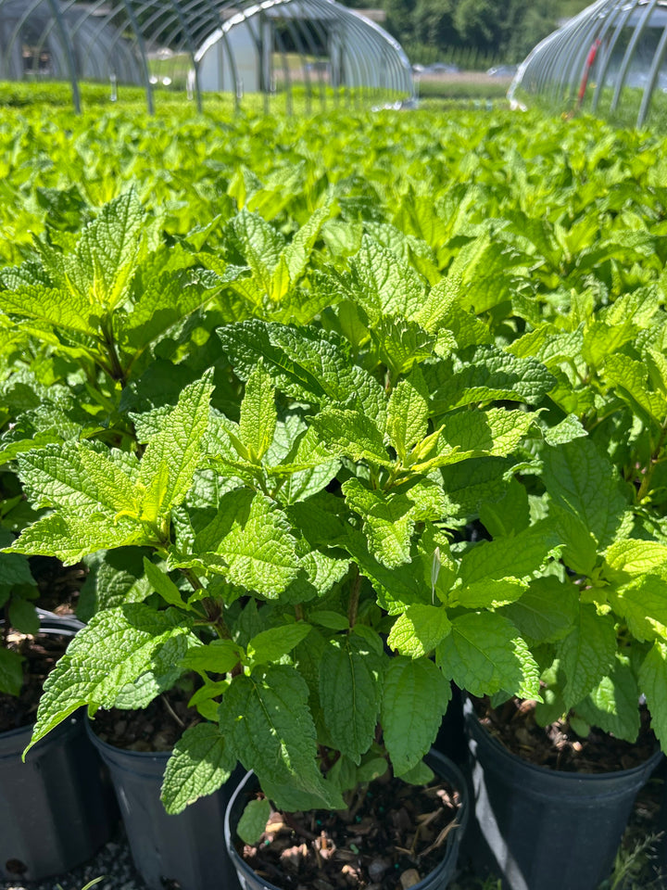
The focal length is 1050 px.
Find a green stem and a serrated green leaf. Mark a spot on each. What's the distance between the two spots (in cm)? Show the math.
Green stem: at (209, 606), depth ≈ 70.5 cm
Serrated green leaf: at (303, 363), depth ≈ 66.7 cm
Difference across the image ≈ 17.3 cm
Depth difference = 70.5 - 66.7 = 3.8 cm
Distance = √(difference across the image² + depth difference²) = √(17.3² + 3.8²) = 17.7 cm
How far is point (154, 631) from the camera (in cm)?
66.9
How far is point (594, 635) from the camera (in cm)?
72.7
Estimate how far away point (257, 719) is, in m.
0.686
